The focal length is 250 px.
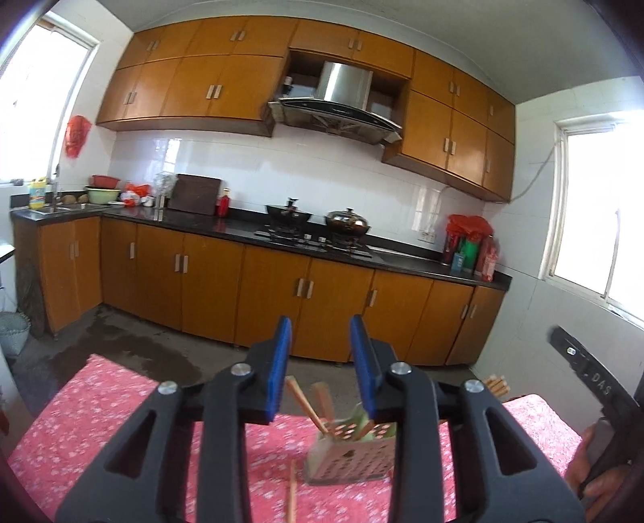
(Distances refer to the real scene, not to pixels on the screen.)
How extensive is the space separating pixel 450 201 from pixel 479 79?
125.7 centimetres

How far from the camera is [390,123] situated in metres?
1.375

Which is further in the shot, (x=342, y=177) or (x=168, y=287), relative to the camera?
(x=342, y=177)

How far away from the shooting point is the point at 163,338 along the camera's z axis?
138.7 centimetres

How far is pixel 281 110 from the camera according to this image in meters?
1.434

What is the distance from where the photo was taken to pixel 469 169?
156.5cm

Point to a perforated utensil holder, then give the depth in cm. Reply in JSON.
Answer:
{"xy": [350, 457], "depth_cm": 23.9}

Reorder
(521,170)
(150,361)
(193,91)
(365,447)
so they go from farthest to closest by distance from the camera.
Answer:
(521,170)
(193,91)
(150,361)
(365,447)

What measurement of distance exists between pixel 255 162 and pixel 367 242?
3.675ft

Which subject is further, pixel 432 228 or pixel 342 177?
pixel 432 228

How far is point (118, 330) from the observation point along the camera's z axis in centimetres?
126.5

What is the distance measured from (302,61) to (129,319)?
7.775 ft

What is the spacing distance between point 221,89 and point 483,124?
203.7 centimetres

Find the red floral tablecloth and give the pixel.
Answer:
(101, 423)

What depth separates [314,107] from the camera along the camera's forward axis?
133.3 centimetres

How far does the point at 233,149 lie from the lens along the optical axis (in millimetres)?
1771

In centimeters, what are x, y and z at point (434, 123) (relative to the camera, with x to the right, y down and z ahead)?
(83.9, -102.3, 146.6)

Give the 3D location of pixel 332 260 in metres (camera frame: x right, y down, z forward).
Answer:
(0.067, -0.013, 1.423)

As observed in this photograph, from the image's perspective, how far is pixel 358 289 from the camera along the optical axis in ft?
4.850
